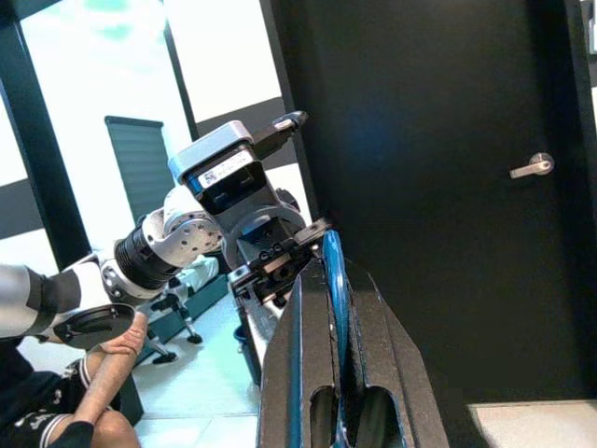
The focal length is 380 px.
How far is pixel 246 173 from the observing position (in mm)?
233

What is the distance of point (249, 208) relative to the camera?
9.78 inches

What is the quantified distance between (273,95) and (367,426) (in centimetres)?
109.4

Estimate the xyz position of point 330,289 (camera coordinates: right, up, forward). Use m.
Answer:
(0.007, -0.015, 0.083)

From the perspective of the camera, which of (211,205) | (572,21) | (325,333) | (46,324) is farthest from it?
(572,21)

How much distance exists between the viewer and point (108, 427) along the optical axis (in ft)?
3.48

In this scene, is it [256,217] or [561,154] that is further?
[561,154]

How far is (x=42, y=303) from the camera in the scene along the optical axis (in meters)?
0.35

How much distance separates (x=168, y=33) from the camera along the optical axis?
1.14 m

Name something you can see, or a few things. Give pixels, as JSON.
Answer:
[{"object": "blue wire", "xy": [338, 308]}]

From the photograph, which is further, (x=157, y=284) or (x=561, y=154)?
(x=561, y=154)

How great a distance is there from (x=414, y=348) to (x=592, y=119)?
1136 mm

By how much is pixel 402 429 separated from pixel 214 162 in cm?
20.0

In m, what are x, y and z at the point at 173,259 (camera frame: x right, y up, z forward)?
(-0.125, -0.040, 0.375)

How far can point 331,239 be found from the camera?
0.10 meters

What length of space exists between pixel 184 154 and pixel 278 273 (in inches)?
3.82

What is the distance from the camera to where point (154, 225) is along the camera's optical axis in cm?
37.2

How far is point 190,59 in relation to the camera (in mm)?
1127
